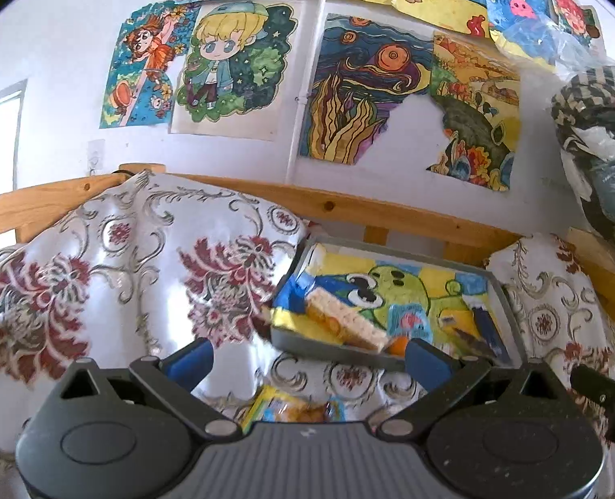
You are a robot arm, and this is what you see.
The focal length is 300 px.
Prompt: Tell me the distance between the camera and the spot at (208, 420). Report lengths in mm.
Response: roughly 60 mm

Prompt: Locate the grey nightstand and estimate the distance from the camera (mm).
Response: not in frame

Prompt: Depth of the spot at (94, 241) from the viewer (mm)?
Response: roughly 326 mm

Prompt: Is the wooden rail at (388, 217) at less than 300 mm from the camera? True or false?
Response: false

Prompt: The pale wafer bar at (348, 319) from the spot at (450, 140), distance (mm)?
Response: roughly 516 mm

